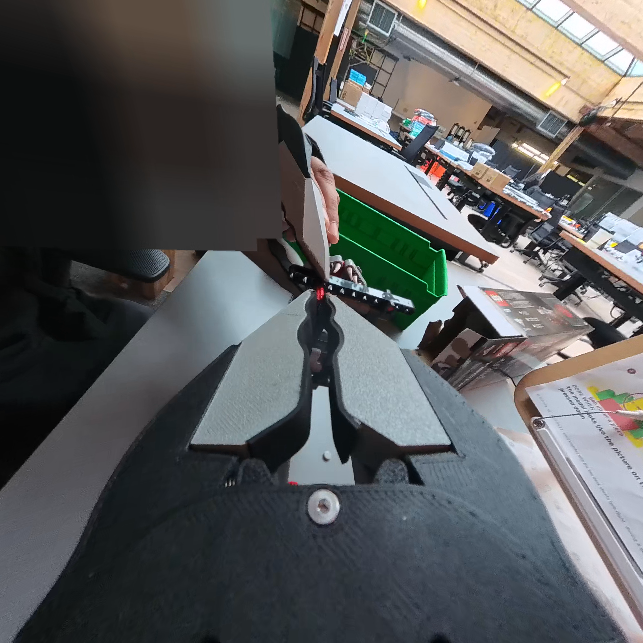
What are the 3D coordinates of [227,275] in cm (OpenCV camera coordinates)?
(-14.1, -6.9, 40.7)

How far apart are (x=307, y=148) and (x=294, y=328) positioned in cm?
13.5

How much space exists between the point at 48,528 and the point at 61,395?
0.368 ft

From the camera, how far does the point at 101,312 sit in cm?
40.0

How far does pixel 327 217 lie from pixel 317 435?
21.5 centimetres

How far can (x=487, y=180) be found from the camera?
2.87 meters

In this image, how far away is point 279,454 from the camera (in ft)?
0.23

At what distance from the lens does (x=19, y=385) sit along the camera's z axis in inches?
8.61

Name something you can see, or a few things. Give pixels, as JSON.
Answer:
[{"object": "small red pin", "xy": [319, 294]}]

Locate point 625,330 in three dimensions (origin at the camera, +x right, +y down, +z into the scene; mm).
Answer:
(3275, 99, 2907)

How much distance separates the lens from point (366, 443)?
0.07 metres

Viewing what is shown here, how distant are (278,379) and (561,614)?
0.226 ft

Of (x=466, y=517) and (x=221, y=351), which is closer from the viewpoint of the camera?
(x=466, y=517)

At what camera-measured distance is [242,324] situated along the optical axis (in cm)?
35.2

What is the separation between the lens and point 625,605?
0.25m

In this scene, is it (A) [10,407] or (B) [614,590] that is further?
(B) [614,590]

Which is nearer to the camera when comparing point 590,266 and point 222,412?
point 222,412

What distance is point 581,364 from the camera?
1.126 feet
